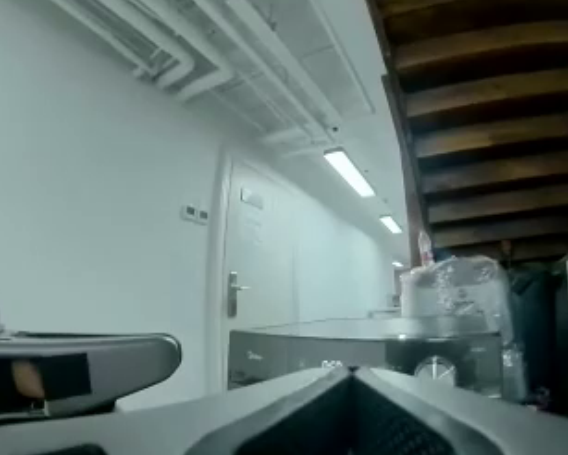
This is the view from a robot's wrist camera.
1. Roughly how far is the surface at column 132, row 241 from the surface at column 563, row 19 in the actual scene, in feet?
Approximately 8.5ft.
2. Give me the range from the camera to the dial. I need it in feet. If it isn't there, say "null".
Approximately 1.1ft.
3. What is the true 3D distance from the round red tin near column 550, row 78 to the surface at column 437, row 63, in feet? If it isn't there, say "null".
null
